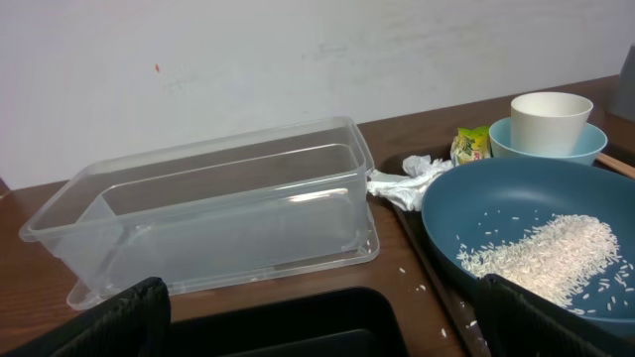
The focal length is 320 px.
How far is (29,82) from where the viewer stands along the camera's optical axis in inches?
20.59

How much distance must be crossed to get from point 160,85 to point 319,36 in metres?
0.284

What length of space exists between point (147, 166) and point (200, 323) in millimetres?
221

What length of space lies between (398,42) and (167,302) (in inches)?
22.40

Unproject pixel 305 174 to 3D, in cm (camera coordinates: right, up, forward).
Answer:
(-1.9, 0.7, 42.2)

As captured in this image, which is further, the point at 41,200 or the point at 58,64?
the point at 41,200

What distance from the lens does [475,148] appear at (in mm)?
413

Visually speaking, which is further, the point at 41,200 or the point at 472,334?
the point at 41,200

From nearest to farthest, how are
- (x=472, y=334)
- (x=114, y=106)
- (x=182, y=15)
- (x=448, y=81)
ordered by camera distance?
1. (x=472, y=334)
2. (x=182, y=15)
3. (x=114, y=106)
4. (x=448, y=81)

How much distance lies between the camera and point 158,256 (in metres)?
0.313

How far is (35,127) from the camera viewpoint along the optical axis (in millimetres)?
556

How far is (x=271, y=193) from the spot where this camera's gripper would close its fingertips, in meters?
0.190

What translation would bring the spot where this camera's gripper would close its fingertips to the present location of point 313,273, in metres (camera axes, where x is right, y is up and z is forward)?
(-0.005, -0.060, 0.226)

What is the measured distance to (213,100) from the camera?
568 mm

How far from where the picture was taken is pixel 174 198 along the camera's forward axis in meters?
0.412

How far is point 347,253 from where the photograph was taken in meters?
0.334

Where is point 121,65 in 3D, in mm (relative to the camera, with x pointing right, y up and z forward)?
(-325, 186, 524)

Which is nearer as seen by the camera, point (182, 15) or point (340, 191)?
point (340, 191)

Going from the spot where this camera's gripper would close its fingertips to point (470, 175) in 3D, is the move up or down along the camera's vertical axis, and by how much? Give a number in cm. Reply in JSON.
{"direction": "up", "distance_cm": 3.8}

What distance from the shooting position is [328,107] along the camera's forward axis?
23.56 inches

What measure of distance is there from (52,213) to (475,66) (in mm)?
672

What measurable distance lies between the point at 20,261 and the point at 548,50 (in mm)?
914

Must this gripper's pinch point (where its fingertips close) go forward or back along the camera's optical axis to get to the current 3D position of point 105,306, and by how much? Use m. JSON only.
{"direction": "back", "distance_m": 0.020}

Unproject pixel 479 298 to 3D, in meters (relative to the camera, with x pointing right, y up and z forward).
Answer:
(0.045, -0.033, 0.089)

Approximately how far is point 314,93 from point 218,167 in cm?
25.6

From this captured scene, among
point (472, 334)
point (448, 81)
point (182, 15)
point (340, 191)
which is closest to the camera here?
point (472, 334)

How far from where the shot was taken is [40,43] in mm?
498
